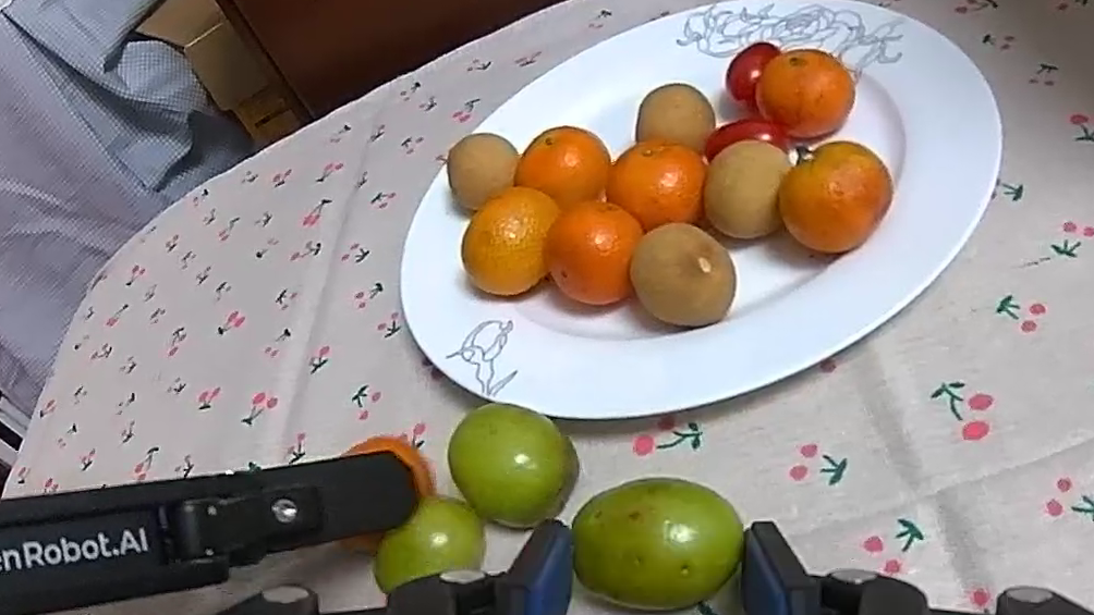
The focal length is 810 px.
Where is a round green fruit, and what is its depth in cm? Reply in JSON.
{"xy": [514, 465], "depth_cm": 18.9}
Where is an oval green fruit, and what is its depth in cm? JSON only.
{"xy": [654, 543], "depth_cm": 14.2}
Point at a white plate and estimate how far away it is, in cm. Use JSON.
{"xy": [539, 352], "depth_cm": 22.8}
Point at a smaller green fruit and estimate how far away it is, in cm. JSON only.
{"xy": [442, 533], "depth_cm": 17.9}
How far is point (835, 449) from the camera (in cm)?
18.7
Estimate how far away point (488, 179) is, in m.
0.272
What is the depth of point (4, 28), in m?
0.454
